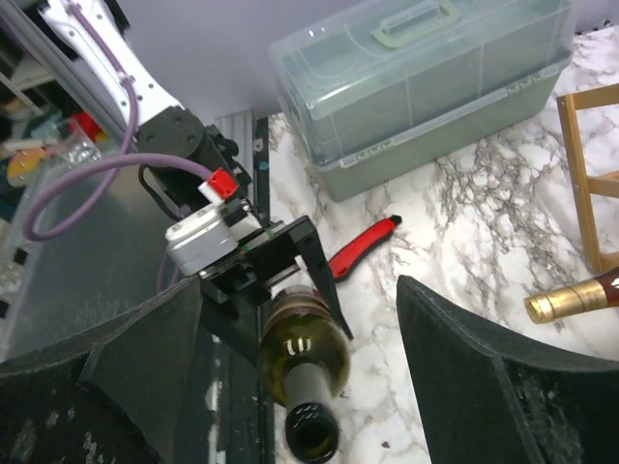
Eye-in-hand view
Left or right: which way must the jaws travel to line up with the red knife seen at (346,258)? Right, as far as I can tell.
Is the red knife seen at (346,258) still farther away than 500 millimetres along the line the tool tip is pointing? No
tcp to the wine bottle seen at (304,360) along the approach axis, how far 2.3 centimetres in the pointing direction.
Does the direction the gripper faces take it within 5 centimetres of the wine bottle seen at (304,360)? No
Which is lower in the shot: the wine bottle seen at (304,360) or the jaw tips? The wine bottle seen at (304,360) is lower in the shot.
